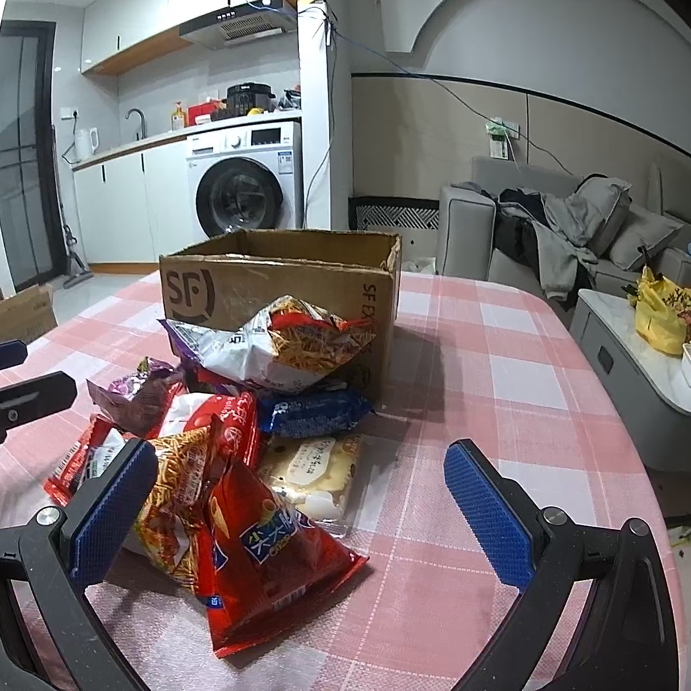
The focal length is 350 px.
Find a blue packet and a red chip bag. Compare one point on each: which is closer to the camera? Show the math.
Blue packet: at (327, 412), depth ≈ 25.4 cm
Red chip bag: at (273, 566), depth ≈ 14.4 cm
Depths: 14.4 < 25.4
Answer: red chip bag
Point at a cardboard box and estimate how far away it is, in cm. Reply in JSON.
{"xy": [223, 279], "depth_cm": 30.2}
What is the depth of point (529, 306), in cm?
50.9
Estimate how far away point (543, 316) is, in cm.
47.2
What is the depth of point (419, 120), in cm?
189.3
